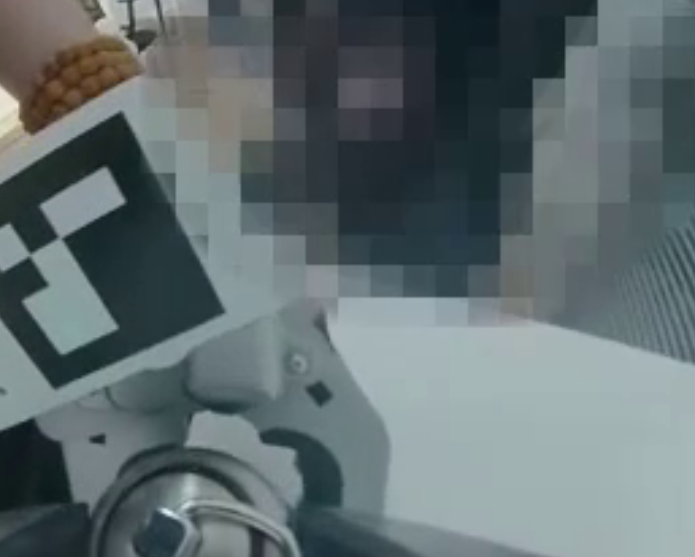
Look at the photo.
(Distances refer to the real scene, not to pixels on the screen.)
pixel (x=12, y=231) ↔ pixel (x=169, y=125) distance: 41 millimetres
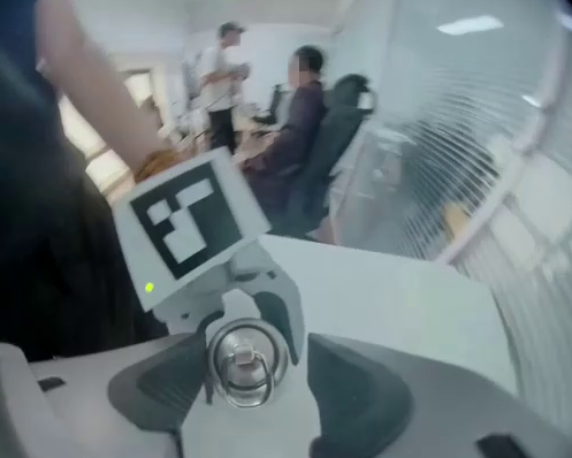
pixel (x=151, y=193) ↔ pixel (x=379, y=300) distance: 344 millimetres
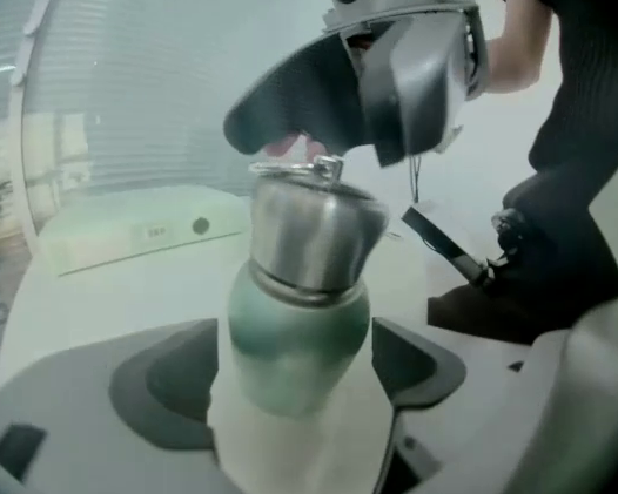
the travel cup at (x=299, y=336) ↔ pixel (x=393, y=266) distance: 318 millimetres
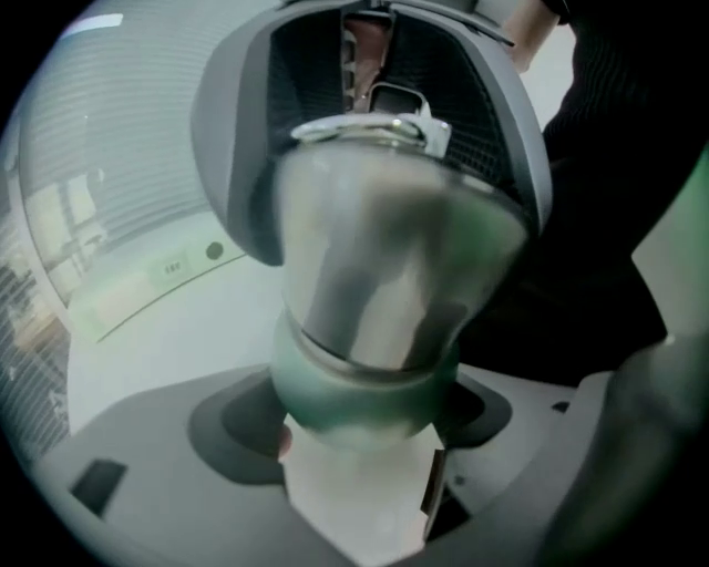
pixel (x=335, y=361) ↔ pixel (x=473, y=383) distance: 71 millimetres
